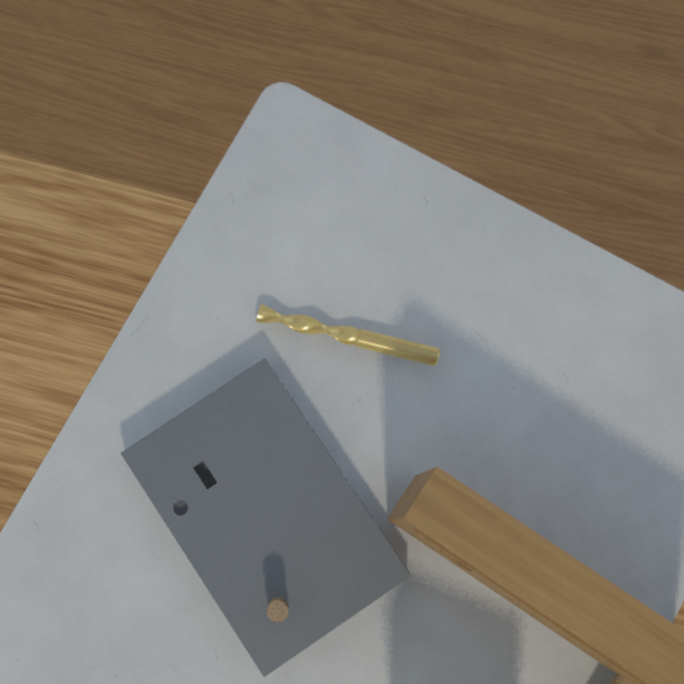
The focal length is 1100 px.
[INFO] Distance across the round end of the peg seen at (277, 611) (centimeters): 1.0
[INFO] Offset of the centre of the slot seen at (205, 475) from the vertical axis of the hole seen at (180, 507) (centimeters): 2.0
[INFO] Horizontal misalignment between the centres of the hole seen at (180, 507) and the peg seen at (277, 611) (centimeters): 7.0
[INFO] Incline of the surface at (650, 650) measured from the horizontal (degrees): 0
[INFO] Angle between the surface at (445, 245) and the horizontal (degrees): 0
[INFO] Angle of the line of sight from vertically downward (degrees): 10
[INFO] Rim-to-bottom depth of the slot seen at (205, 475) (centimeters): 1.2
